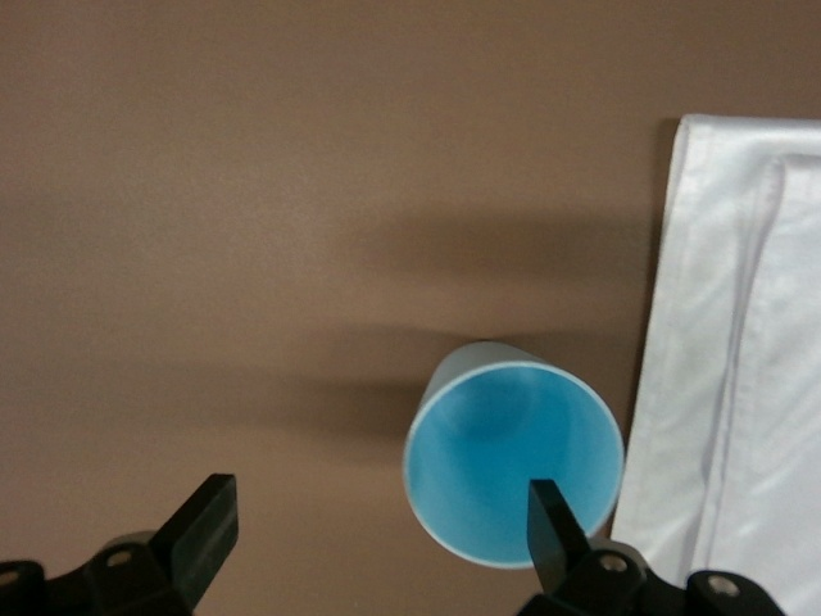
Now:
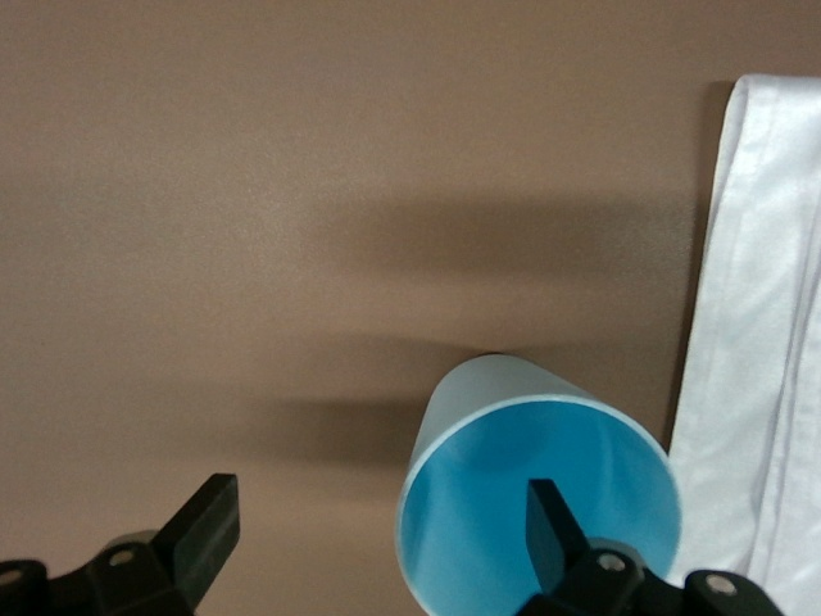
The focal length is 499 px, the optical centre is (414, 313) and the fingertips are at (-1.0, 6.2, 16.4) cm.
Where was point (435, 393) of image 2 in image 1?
[435, 374]
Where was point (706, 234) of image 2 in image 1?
[660, 242]
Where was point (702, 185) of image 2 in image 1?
[656, 202]
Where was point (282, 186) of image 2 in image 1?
[311, 202]
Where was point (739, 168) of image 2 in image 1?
[684, 189]
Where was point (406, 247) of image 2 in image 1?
[414, 252]
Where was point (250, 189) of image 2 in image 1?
[285, 204]
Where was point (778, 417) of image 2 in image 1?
[722, 396]
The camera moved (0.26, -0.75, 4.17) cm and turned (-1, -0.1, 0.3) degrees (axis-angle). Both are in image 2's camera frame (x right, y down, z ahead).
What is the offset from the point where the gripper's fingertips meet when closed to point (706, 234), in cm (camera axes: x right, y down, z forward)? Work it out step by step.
Same point in image 1: (660, 242)
Lens distortion: small
Corrected for the turn = (660, 242) rotated by (1, 0.1, -0.3) degrees = (661, 232)
Shift in x = 661 - 706 = -45 px
Pixels from centre = 661 - 414 = 247 px
Depth = (focal length * move right - pixels from centre * move ahead) / shift = (499 * 0.26 - 247 * 4.17) / (-45) = (129.74 - 1029.99) / (-45) = -900.25 / (-45) = 20.0 cm
Right of the camera = (x - centre x) * depth / focal length = (706 - 414) * 20.0 / 499 = 11.7 cm
Down from the camera = (y - centre y) * depth / focal length = (234 - 313) * 20.0 / 499 = -3.2 cm
From the fingertips = (right, down, depth) - fingertips = (11.7, -3.2, 20.0) - (-1.0, 6.2, 16.4) = (12.7, -9.4, 3.6) cm
Is that point where the fingertips would close? no
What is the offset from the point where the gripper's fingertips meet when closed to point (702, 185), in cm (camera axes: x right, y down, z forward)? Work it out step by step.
Same point in image 1: (656, 202)
Lens distortion: small
Corrected for the turn = (656, 202) rotated by (1, 0.1, -0.3) degrees = (657, 191)
Shift in x = 657 - 702 = -45 px
Pixels from centre = 657 - 414 = 243 px
Depth = (focal length * move right - pixels from centre * move ahead) / shift = (499 * 0.26 - 243 * 4.17) / (-45) = (129.74 - 1013.31) / (-45) = -883.57 / (-45) = 19.6 cm
Right of the camera = (x - centre x) * depth / focal length = (702 - 414) * 19.6 / 499 = 11.3 cm
Down from the camera = (y - centre y) * depth / focal length = (185 - 313) * 19.6 / 499 = -5.0 cm
From the fingertips = (right, down, depth) - fingertips = (11.3, -5.0, 19.6) - (-1.0, 6.2, 16.4) = (12.3, -11.2, 3.2) cm
Is that point where the fingertips would close? no
